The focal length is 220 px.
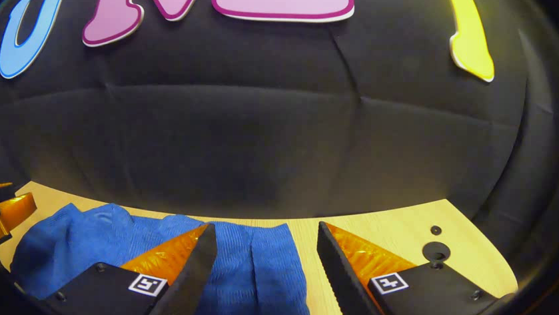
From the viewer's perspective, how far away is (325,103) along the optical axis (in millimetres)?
235

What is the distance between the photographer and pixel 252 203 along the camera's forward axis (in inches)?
12.47

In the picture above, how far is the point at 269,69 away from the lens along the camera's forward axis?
8.23 inches

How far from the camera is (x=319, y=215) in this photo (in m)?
0.342

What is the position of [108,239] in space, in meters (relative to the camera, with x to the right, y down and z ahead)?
(-0.250, 0.144, 0.218)

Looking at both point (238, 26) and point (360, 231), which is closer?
point (238, 26)

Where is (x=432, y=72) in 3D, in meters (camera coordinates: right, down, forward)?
(0.211, -0.126, 0.214)

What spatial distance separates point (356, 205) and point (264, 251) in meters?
0.178

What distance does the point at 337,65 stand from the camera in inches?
8.22

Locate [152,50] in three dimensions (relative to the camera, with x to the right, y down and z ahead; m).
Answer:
(-0.144, -0.138, 0.184)

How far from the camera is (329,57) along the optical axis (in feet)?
0.668

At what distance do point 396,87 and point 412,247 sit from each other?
0.263 metres

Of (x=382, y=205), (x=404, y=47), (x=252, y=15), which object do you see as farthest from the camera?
(x=382, y=205)

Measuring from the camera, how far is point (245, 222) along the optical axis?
326 mm

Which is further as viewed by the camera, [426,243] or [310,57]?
[426,243]

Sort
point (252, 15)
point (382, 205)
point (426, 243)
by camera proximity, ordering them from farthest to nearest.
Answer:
point (382, 205) > point (426, 243) > point (252, 15)

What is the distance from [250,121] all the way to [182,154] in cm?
10.6

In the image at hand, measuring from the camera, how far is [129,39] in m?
0.170

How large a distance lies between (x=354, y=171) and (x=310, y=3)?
0.825 feet

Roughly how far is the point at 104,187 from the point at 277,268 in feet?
1.104

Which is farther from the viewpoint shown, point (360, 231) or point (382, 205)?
point (382, 205)

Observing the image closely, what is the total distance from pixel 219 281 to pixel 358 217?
0.807ft

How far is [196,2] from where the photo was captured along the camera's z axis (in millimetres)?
158
